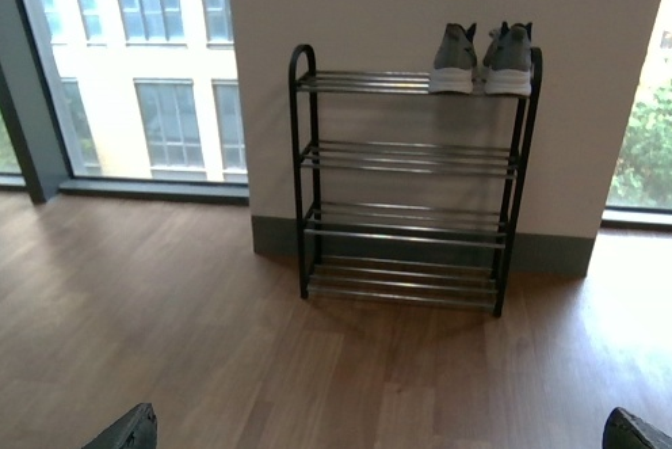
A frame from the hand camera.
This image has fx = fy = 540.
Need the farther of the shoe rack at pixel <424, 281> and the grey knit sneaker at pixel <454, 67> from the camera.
The shoe rack

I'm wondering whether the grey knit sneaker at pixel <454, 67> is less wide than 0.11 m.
Yes

